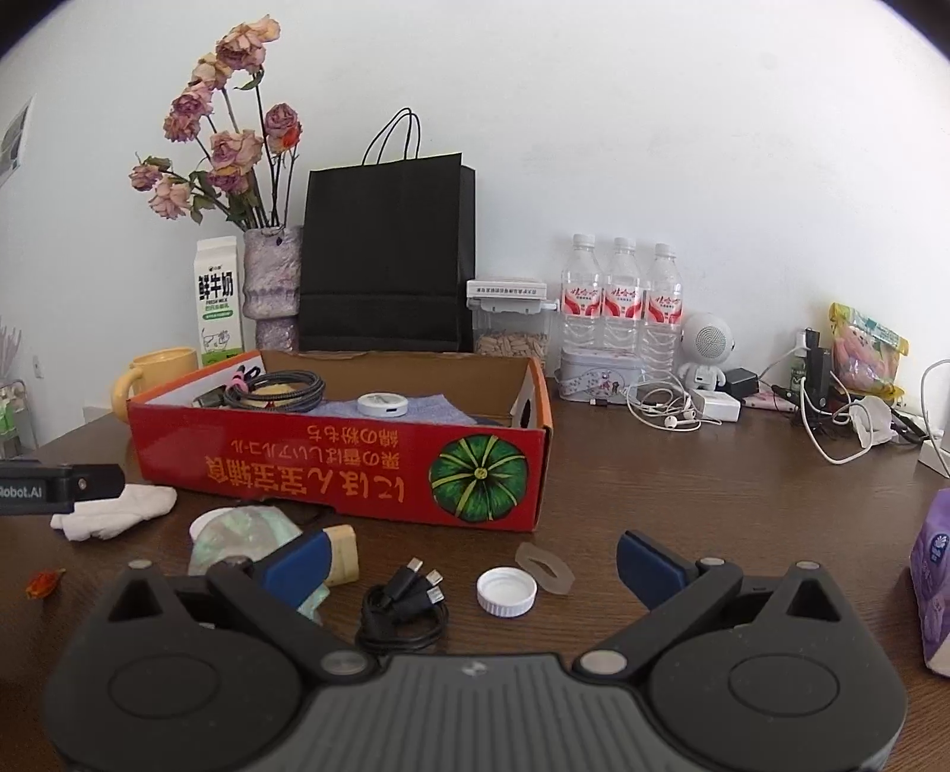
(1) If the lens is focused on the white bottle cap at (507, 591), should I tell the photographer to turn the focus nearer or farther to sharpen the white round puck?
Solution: Farther
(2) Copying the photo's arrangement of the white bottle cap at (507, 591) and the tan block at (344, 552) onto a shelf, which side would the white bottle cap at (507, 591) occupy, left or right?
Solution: Right
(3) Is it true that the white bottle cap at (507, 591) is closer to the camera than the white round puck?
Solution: Yes
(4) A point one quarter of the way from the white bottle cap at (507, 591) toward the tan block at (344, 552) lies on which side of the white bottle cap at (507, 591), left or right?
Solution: Left
